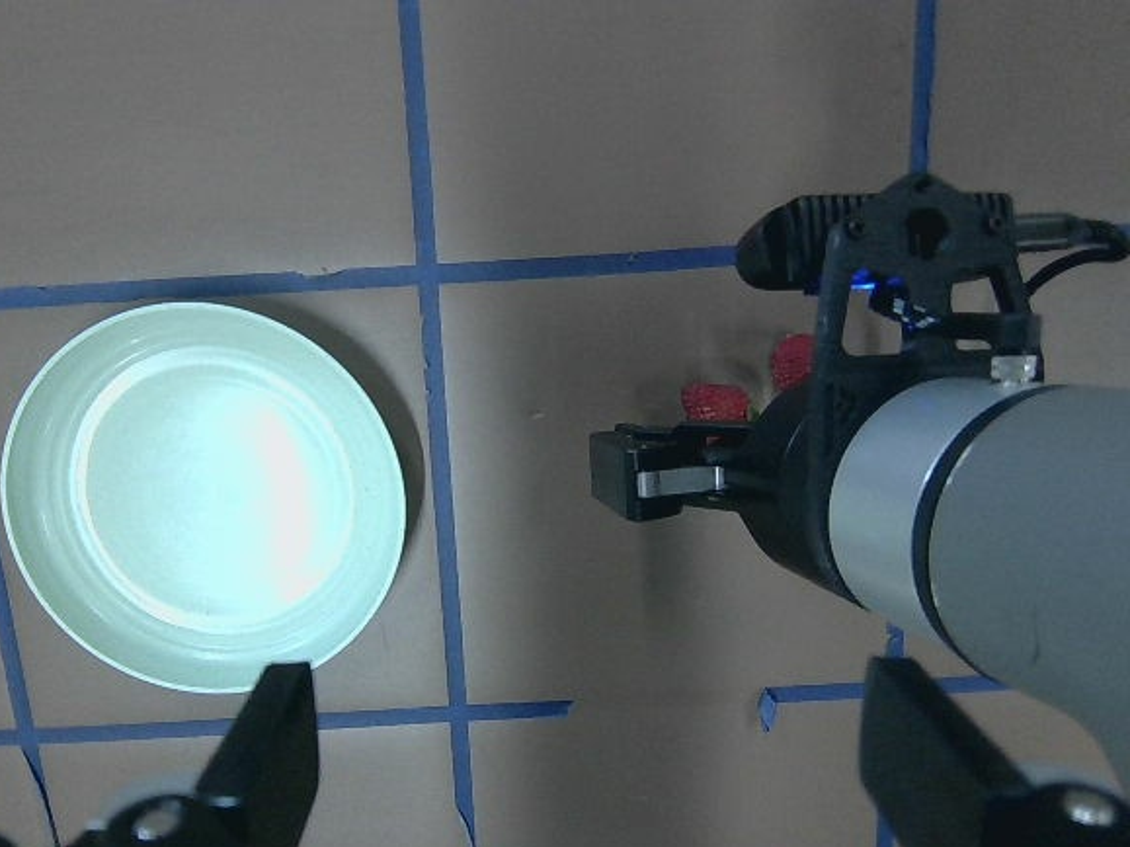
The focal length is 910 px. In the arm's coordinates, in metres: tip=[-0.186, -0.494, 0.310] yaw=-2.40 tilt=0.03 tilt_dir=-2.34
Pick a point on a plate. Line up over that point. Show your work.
Plate: pixel (203, 496)
Going straight down, the gripper lands at: (539, 415)
Gap right in the picture ≈ -0.173 m
Gap up in the picture ≈ -0.038 m
Picture right, in the arm's axes = (cos(yaw), sin(yaw)) = (cos(-2.40), sin(-2.40)) = (-0.737, -0.675)
Picture up, in the arm's axes = (-sin(yaw), cos(yaw)) = (0.675, -0.737)
Move = gap right × picture right + gap up × picture up = -0.173 × (-0.737, -0.675) + (-0.038) × (0.675, -0.737) = (0.102, 0.145) m
New position = tip + move = (-0.186, -0.494) + (0.102, 0.145) = (-0.084, -0.349) m
Distance to move = √(0.102² + 0.145²) = 0.177 m
Lined up before the move (within 0.02 m)? 0.177 ≥ 0.02, so no
